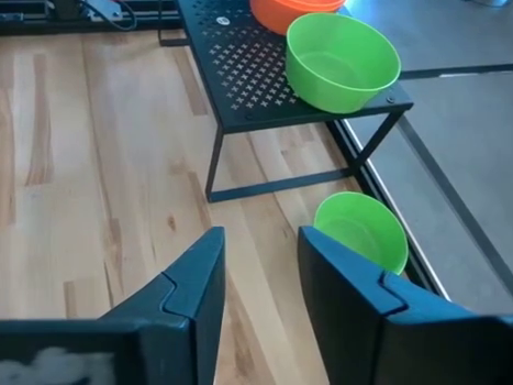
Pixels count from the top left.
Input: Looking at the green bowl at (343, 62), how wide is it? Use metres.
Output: Approximately 0.117 m.
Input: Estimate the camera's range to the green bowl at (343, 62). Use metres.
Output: Approximately 0.410 m.
